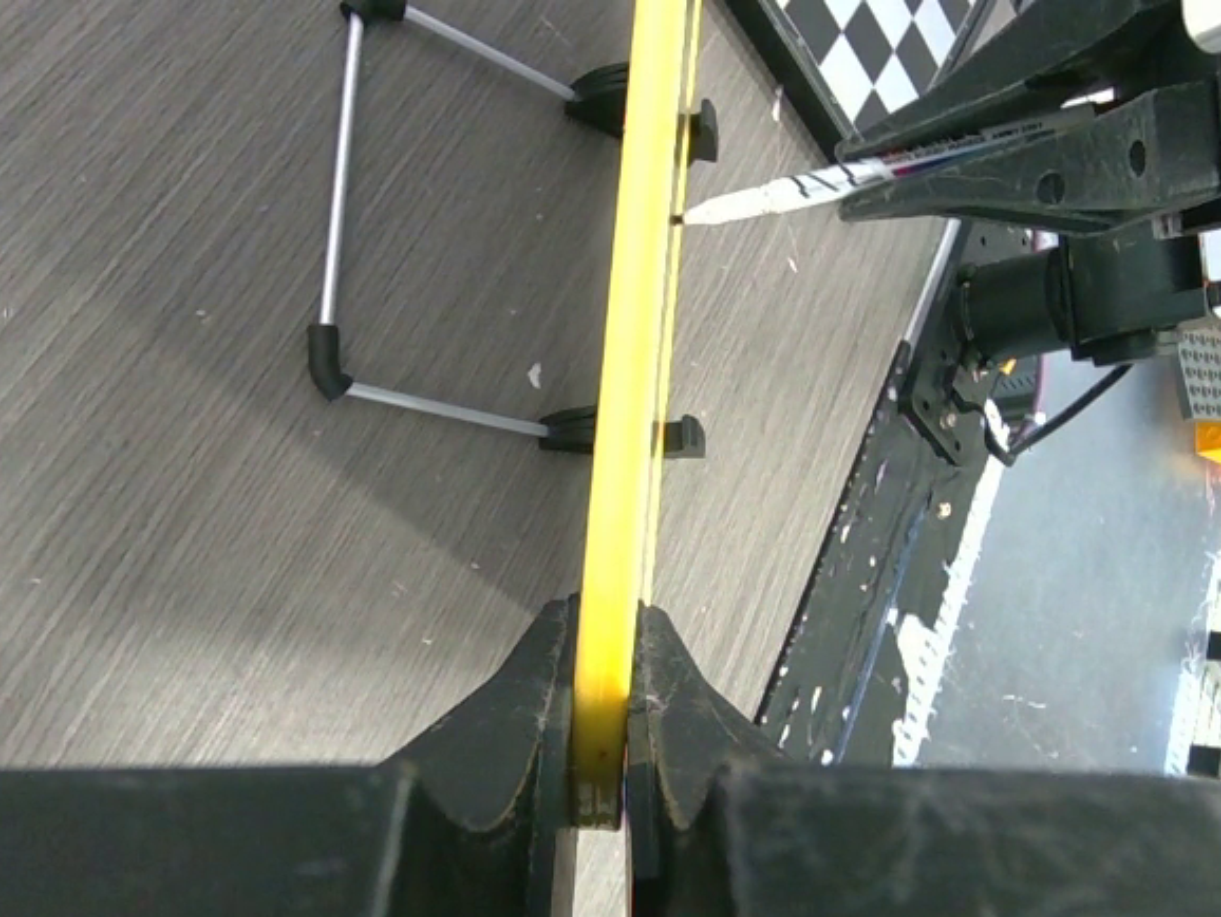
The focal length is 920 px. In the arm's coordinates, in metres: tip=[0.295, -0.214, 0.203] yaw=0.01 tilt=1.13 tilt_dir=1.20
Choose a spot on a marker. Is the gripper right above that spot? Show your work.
Marker: at (799, 191)
Spot straight below the gripper: (249, 625)
Gap right in the image ≈ 0.122 m
Gap up in the image ≈ 0.135 m
Image right, in the arm's axes = (cos(yaw), sin(yaw)) = (cos(0.01), sin(0.01)) = (1.000, 0.010)
Image up, in the arm's axes = (-sin(yaw), cos(yaw)) = (-0.010, 1.000)
Move = gap right × image right + gap up × image up = 0.122 × (1.000, 0.010) + 0.135 × (-0.010, 1.000) = (0.121, 0.136) m
Target = tip + move = (0.295, -0.214) + (0.121, 0.136) = (0.416, -0.078) m
Distance to move = √(0.121² + 0.136²) = 0.182 m
Lined up (within 0.02 m)? 0.182 ≥ 0.02, so no
